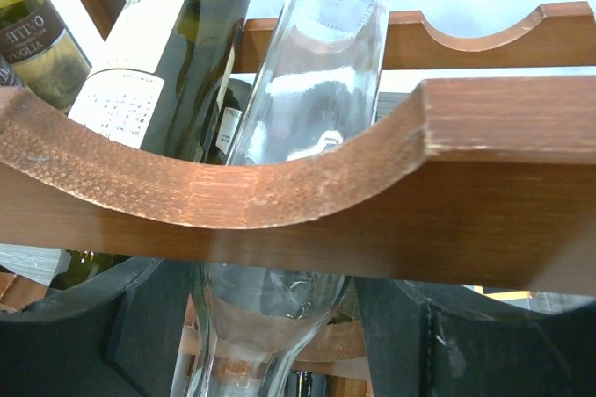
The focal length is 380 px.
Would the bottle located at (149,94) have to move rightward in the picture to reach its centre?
yes
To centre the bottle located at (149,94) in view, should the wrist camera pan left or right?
left
